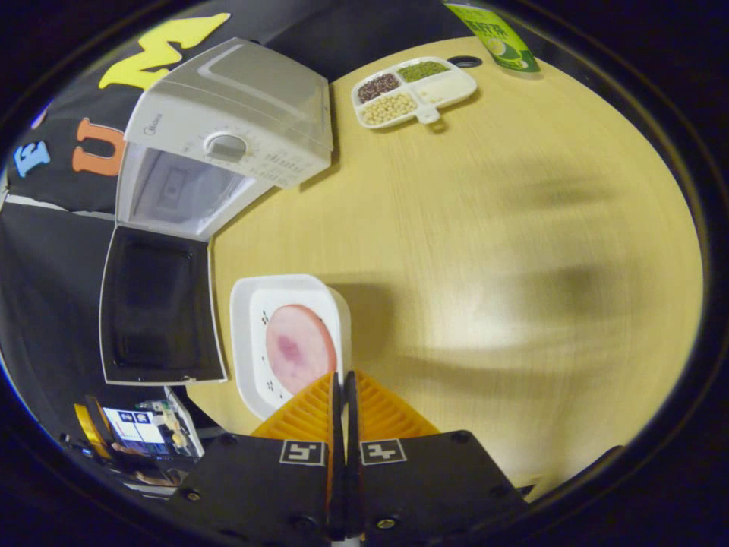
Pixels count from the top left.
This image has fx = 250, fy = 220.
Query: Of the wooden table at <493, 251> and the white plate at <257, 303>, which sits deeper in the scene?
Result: the white plate
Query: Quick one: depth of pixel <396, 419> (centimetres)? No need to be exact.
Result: 9 centimetres
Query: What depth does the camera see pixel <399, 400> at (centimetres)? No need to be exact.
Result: 11 centimetres
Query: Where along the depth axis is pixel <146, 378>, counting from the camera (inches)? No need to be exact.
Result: 10 inches
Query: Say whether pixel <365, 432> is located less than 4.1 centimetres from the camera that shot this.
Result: nope
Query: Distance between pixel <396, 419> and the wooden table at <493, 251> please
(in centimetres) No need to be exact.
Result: 15 centimetres
